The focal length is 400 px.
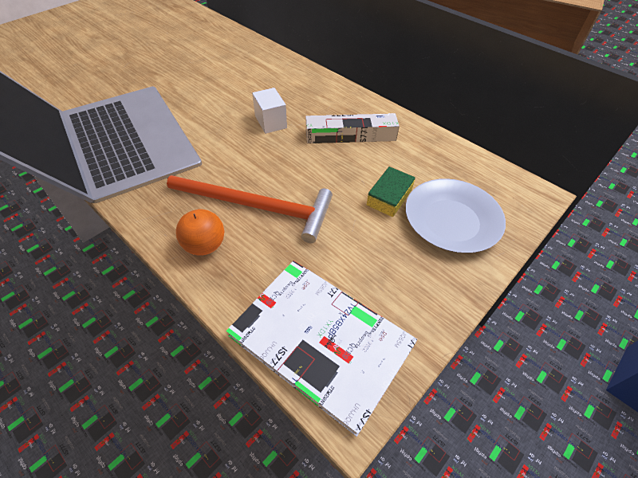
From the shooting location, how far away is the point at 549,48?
85.5 cm

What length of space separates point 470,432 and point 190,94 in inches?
52.82

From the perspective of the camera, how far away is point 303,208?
70.3 cm

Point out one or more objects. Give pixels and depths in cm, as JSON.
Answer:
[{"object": "hammer", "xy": [262, 202], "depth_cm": 71.4}, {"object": "laptop", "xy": [93, 141], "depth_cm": 82.6}, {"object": "plate", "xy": [455, 215], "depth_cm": 72.7}, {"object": "box", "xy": [352, 128], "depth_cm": 82.8}]

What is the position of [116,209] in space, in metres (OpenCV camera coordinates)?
(-0.370, -0.055, 0.730)

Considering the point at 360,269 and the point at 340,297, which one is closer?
the point at 340,297

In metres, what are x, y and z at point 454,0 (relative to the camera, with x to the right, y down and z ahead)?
(0.576, -1.018, 1.699)

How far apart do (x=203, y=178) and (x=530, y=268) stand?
152.0 centimetres

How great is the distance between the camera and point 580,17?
5.034ft

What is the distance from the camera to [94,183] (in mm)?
751

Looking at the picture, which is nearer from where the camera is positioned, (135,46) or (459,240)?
(459,240)

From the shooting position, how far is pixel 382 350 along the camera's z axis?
553mm

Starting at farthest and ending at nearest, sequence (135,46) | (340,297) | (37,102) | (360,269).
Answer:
(135,46), (37,102), (360,269), (340,297)

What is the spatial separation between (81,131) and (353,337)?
2.366 ft

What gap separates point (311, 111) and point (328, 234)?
367mm

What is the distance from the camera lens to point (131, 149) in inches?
32.00

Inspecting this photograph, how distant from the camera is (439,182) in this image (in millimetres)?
755

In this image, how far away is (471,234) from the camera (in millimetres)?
700
